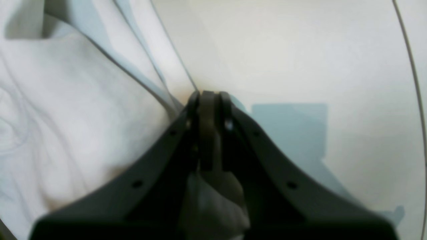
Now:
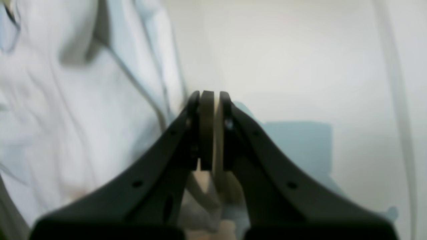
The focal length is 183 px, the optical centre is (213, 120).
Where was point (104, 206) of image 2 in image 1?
on the gripper
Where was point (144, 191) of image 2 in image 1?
on the gripper
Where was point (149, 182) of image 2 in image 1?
on the gripper
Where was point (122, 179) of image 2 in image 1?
on the gripper
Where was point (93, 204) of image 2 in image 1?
on the gripper
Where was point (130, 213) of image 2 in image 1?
on the gripper
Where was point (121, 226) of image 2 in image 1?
on the gripper
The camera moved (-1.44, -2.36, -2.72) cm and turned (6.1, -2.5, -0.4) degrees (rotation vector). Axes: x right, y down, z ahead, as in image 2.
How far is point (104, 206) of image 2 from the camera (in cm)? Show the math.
Match in image 1: it moves with the camera, so can't triangulate
Estimated depth ≈ 5.0 cm
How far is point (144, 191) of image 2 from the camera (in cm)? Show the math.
Match in image 1: it moves with the camera, so can't triangulate
Estimated depth ≈ 5.5 cm
